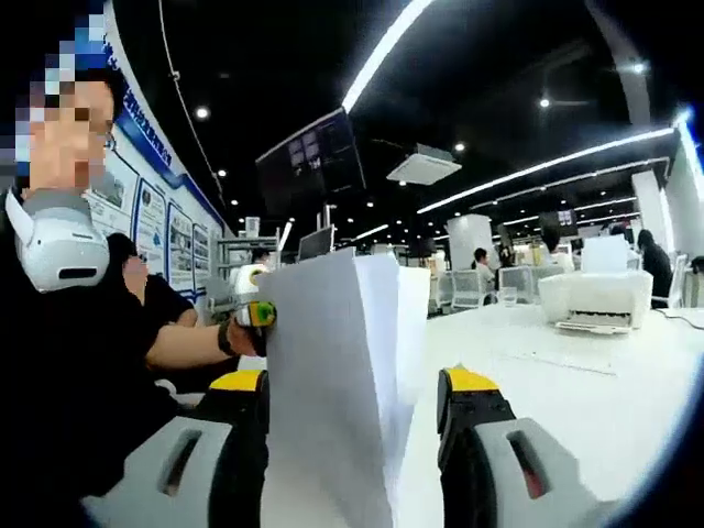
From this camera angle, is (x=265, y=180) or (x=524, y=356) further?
(x=265, y=180)

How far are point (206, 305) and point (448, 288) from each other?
4.00m

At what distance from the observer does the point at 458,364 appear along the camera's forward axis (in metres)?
0.41

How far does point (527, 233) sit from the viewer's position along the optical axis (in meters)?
4.85

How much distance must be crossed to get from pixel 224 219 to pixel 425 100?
5210mm

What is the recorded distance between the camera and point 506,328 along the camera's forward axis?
594 mm

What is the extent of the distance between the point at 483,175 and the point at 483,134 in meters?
1.33

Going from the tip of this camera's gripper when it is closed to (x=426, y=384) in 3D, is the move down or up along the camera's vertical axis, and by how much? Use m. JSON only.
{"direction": "down", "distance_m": 0.146}

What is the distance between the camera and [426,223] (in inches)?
213.90

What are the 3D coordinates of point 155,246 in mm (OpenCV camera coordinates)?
(-2018, -212, 1736)

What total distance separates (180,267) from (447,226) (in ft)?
19.14

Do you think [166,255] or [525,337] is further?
[166,255]

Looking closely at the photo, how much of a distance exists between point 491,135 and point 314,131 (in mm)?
3055

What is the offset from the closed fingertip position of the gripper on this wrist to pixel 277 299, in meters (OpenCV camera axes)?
(-0.087, -0.023, 0.098)

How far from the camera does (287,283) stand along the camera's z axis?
21.3cm

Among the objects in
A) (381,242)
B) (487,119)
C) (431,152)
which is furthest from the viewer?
(381,242)

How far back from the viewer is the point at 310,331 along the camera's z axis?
7.00 inches

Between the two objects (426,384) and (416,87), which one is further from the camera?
(416,87)

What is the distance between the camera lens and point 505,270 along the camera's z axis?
2.22 m

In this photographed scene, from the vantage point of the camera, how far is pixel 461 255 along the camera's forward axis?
5493mm

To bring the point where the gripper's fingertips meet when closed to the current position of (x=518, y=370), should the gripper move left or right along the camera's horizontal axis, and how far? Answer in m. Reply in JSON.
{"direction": "right", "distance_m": 0.299}

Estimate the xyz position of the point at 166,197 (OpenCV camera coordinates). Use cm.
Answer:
(-213.7, -80.8, 194.1)

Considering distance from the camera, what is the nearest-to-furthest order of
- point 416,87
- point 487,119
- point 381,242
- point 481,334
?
point 481,334 < point 416,87 < point 487,119 < point 381,242

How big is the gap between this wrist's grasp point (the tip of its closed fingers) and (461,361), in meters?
0.40

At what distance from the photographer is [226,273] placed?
5025 mm

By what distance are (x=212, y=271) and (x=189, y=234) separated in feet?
4.83

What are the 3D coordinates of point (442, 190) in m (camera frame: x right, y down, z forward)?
(1.940, -1.654, 4.541)
